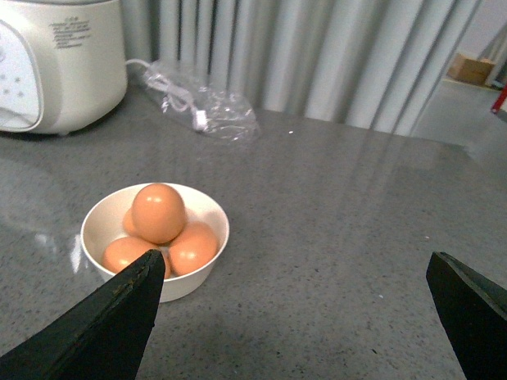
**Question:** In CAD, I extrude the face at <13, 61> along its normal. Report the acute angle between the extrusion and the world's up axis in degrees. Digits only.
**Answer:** 90

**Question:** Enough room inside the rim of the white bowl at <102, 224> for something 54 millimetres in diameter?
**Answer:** yes

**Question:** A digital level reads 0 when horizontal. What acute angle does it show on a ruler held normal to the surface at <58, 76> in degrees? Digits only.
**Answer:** 1

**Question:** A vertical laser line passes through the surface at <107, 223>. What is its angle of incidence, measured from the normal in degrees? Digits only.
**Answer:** 68

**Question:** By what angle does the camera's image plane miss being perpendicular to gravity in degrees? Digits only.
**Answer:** 55

